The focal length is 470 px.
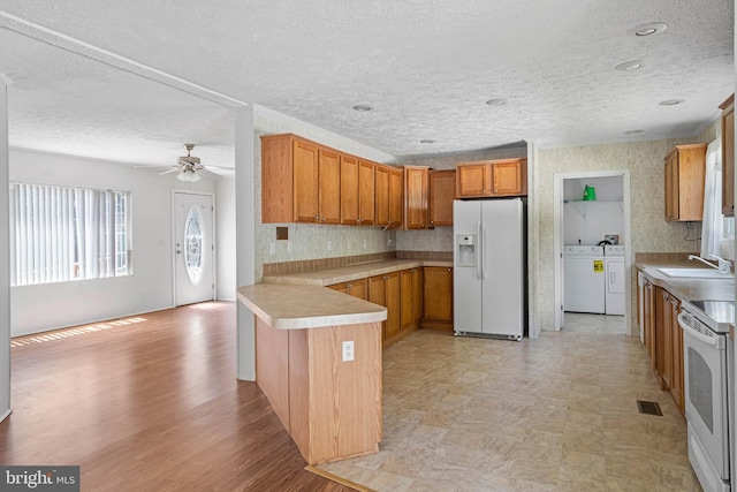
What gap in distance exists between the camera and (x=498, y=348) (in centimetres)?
529

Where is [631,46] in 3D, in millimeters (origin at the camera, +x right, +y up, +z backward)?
(1635, 1238, -2932)

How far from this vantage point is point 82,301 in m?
6.89

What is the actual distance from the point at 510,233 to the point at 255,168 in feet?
10.2

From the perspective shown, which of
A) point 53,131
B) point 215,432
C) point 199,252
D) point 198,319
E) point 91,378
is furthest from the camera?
point 199,252

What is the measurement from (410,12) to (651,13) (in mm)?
1282

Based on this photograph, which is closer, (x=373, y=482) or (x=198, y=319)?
(x=373, y=482)

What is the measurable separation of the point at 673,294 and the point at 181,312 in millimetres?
6971

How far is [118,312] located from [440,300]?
5010 mm

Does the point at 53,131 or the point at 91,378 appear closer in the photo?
the point at 91,378

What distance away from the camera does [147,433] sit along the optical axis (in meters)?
3.09

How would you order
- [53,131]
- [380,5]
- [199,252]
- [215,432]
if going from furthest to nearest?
[199,252], [53,131], [215,432], [380,5]

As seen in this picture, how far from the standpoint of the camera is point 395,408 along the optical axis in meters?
3.47

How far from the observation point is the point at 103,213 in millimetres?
7211

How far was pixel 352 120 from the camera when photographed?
15.6ft

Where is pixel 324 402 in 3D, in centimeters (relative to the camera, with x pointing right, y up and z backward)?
(-25, -88, -265)

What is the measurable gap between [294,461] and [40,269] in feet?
18.3

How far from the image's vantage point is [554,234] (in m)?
6.19

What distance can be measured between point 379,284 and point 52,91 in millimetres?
3477

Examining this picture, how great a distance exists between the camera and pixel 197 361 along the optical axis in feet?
16.0

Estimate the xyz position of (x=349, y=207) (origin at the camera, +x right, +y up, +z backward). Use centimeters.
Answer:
(-21, 42, -523)

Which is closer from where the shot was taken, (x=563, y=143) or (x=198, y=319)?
(x=563, y=143)

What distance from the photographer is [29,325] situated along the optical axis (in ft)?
20.6
